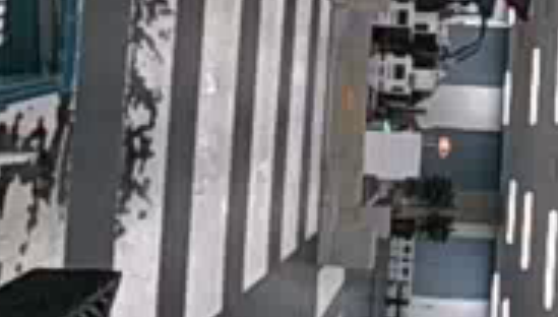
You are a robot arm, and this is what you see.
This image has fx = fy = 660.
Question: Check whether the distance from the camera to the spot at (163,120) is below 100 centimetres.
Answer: No.

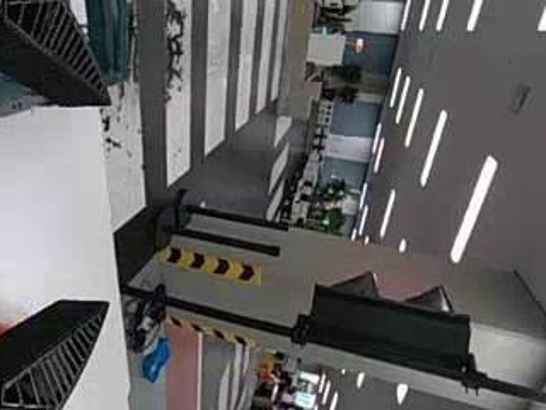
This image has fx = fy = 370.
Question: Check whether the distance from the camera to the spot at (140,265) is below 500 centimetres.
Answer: Yes.

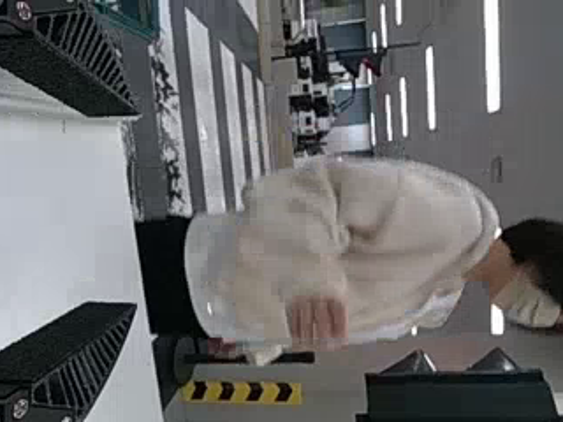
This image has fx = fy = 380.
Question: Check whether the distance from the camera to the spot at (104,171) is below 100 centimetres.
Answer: Yes.

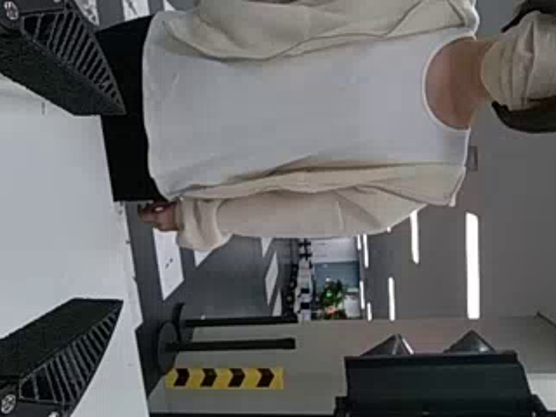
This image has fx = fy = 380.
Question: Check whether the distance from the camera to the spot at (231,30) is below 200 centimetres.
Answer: Yes.

